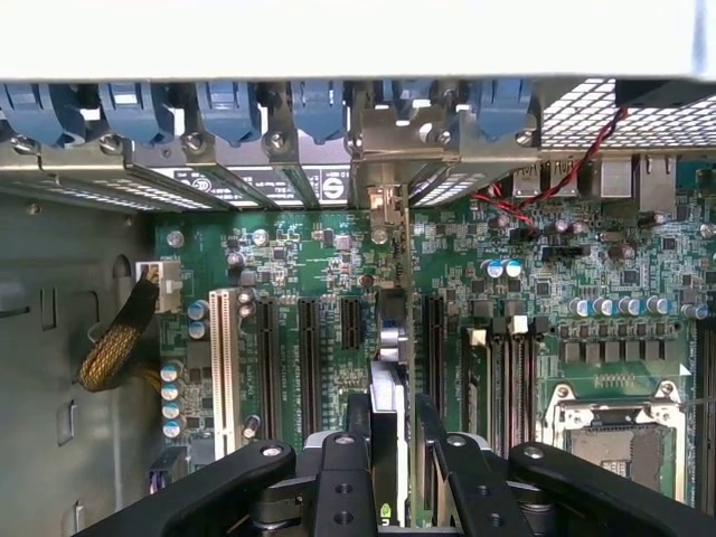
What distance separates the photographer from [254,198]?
0.184 m

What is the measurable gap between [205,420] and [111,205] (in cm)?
11.2

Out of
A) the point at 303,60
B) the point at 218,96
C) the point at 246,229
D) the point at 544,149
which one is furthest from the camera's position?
the point at 246,229

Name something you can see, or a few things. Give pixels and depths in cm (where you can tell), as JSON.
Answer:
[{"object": "motherboard", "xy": [303, 270], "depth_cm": 21.8}, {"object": "gpu", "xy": [386, 382]}]

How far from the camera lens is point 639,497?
0.264ft

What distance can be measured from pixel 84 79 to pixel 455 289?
0.184m

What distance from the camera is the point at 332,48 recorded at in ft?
0.213

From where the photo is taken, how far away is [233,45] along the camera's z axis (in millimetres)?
64

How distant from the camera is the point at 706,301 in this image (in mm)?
225

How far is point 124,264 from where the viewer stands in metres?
0.201

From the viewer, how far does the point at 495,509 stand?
0.244 ft

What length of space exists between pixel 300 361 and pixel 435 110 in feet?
0.484

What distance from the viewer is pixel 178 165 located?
11.2cm

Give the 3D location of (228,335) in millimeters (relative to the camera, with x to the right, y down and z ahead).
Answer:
(-61, 29, 208)

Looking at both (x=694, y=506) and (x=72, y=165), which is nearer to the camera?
(x=72, y=165)

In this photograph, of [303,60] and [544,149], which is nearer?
[303,60]

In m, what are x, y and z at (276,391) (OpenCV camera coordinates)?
(-0.040, 0.058, 0.219)

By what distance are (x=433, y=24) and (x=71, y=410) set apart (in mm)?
174
